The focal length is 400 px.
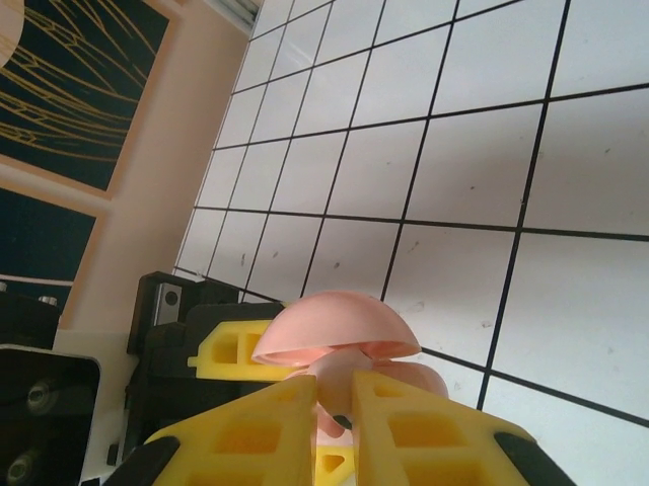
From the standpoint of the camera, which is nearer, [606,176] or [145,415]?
[145,415]

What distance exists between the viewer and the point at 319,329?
0.342 feet

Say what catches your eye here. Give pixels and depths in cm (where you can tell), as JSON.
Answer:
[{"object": "earbud", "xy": [350, 375]}, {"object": "open lid", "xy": [335, 322], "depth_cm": 10.5}]

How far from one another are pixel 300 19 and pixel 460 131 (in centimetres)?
36.8

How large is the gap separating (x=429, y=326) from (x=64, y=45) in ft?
2.077

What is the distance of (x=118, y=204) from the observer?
636 millimetres

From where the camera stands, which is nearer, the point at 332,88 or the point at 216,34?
the point at 332,88

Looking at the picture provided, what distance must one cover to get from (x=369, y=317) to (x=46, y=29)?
68.3 centimetres

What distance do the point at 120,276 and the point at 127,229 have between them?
7.8 centimetres

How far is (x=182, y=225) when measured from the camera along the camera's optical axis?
0.664 metres

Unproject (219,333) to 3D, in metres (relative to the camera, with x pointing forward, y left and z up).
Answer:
(0.143, 0.037, -0.031)

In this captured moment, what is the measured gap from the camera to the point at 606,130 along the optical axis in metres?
0.258

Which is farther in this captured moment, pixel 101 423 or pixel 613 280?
pixel 613 280

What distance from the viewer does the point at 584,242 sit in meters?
0.250

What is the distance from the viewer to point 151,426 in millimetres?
147

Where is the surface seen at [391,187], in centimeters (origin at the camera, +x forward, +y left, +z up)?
(37.1, -6.3, 5.5)

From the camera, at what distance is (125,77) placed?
628 millimetres

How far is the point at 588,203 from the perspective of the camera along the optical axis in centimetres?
25.4
